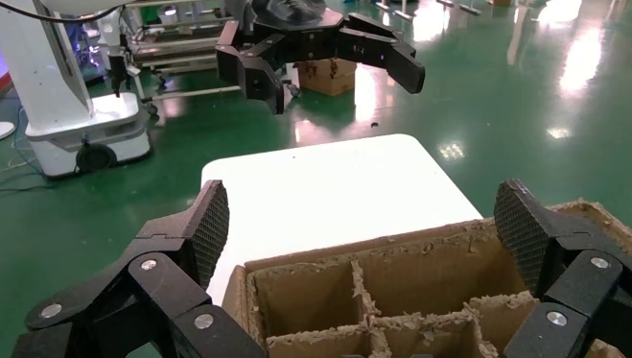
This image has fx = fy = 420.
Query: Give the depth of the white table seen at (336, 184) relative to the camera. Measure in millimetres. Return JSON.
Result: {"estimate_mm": 971}
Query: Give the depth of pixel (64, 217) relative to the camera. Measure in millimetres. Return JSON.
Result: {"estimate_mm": 2071}
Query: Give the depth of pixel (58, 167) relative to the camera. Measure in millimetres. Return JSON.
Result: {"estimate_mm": 2307}
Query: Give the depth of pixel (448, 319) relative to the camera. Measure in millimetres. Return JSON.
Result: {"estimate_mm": 364}
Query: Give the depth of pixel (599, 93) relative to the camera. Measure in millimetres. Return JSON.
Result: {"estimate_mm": 2947}
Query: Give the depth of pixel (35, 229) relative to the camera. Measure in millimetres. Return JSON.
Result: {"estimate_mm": 2001}
